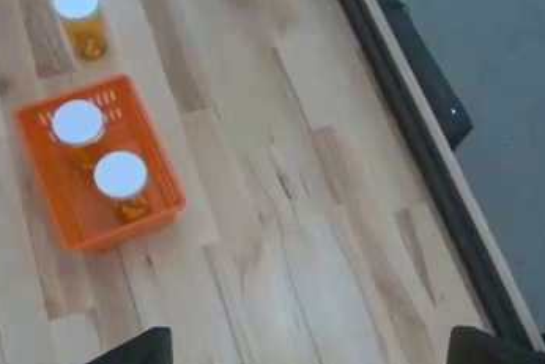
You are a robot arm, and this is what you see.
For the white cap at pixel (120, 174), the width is 1.8 inches.
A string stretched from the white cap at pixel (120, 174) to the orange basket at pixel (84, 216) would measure 3.3 inches.
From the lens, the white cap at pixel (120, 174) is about 17.5 inches away.
